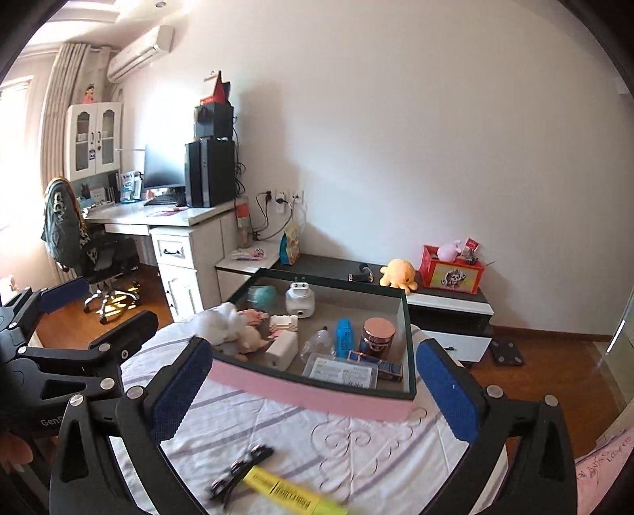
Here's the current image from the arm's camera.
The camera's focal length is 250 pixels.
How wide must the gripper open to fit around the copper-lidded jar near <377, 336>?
4 cm
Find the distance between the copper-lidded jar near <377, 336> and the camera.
31 cm
